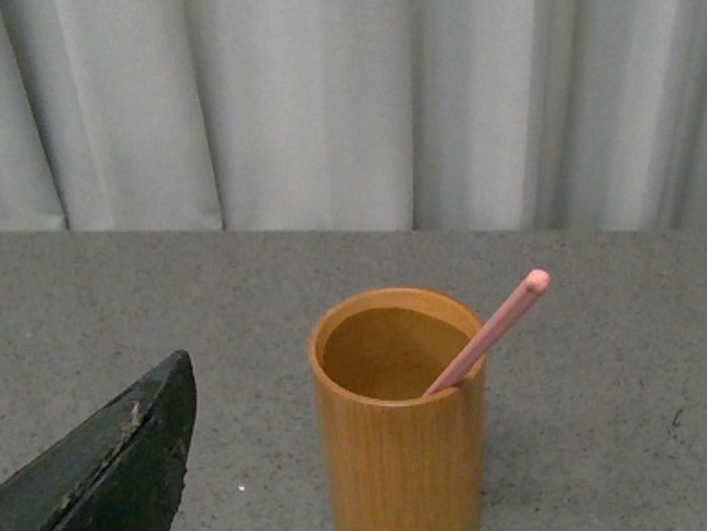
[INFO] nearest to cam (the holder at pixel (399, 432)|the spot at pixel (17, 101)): The holder at pixel (399, 432)
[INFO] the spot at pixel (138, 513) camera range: 0.09 metres
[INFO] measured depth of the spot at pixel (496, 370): 0.51 metres
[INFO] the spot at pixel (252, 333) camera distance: 0.56 metres
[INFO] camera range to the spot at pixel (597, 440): 0.45 metres
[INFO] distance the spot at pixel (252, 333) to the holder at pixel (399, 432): 0.25 metres
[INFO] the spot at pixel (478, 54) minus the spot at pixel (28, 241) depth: -0.09 metres
